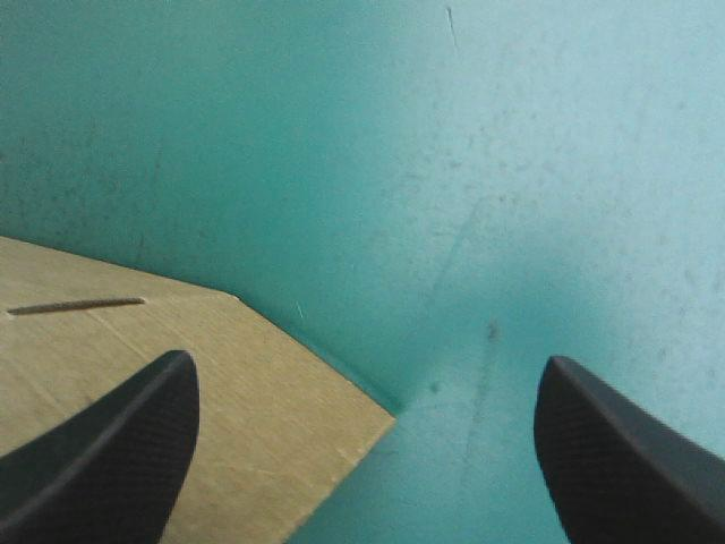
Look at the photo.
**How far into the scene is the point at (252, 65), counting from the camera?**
About 28.9 cm.

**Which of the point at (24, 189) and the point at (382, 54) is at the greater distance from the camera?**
The point at (24, 189).

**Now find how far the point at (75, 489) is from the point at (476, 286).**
About 20.3 cm.

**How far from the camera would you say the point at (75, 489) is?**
About 7.4 cm.

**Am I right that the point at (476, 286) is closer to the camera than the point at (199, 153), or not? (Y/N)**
Y.

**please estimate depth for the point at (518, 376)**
About 24.9 cm.

